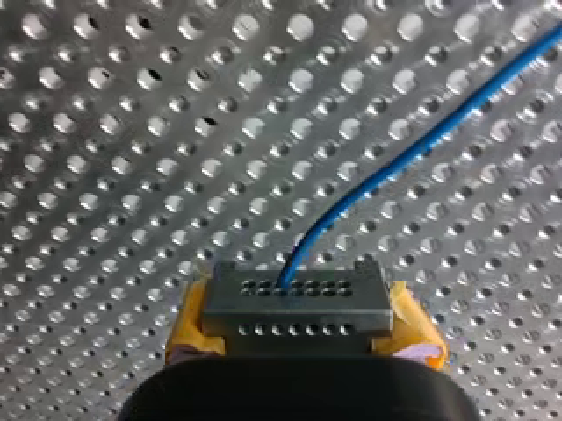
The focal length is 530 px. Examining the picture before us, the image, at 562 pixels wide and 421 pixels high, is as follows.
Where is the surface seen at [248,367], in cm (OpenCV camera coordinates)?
(-0.5, 2.4, 8.1)

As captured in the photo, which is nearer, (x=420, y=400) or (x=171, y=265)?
(x=420, y=400)

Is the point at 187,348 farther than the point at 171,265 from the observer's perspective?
No

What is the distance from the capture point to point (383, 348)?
0.115m

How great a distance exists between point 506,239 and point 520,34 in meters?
0.095

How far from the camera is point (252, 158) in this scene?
23.0 centimetres

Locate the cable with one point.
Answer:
[439,132]

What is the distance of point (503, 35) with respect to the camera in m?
0.192

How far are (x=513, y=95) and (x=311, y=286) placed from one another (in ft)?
0.432

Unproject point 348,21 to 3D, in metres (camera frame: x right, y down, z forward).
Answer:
(0.024, -0.068, 0.193)

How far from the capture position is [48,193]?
25.2cm

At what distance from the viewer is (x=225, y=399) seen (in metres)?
0.075

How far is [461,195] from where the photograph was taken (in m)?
0.233

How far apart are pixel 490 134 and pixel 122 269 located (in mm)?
188

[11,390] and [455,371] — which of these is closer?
[455,371]

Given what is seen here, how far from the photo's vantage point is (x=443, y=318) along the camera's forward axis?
278mm

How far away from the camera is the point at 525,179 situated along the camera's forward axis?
22.5 centimetres

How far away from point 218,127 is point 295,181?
0.041 m
